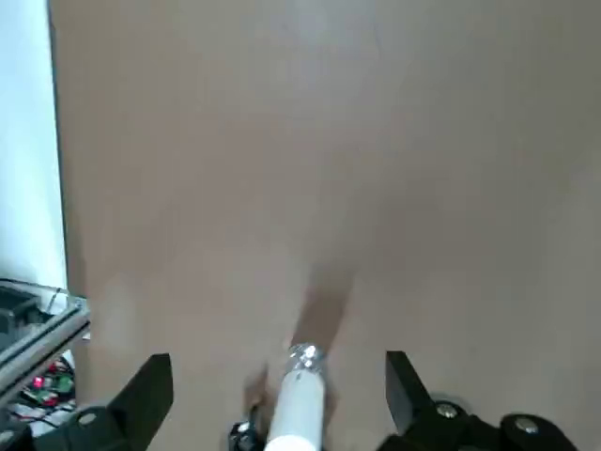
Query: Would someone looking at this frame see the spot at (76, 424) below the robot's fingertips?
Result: Yes
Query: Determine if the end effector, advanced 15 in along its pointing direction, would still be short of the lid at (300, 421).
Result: No
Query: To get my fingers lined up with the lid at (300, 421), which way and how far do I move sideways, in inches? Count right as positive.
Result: 0.2
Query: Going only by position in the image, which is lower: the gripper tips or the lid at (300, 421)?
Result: The lid at (300, 421)
